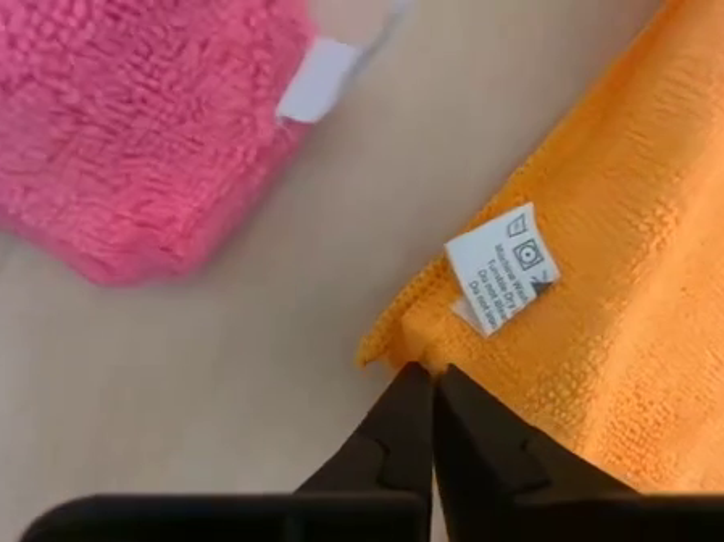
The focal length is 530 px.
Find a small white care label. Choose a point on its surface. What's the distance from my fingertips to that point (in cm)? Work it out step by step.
Where the fingertips would meet: at (441, 383), depth ≈ 10.9 cm
Small white care label: at (503, 268), depth ≈ 11.3 cm
Ahead = object depth - fingertip depth = 11.3 - 10.9 = 0.4 cm
Right of the fingertips ≈ 1.4 cm
Down from the fingertips ≈ -2.4 cm
Total distance = √(ahead² + right² + down²) = √(0.4² + 1.4² + (-2.4)²) = 2.8 cm
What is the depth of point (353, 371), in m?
0.12
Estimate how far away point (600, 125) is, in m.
0.12
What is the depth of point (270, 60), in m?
0.09
